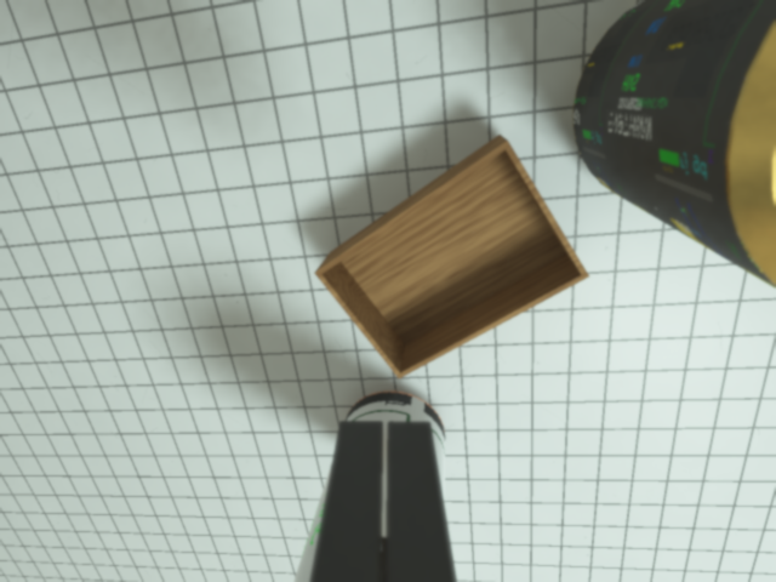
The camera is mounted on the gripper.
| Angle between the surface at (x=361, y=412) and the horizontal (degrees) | 90° |
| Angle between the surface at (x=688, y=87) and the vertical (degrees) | 0° |
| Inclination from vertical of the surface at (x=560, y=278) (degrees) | 1° |
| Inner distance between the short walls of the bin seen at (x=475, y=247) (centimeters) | 8.3 centimeters |
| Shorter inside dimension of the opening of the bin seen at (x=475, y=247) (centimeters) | 5.5 centimeters |
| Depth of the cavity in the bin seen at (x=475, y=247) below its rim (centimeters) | 2.5 centimeters |
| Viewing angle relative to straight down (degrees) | 25° |
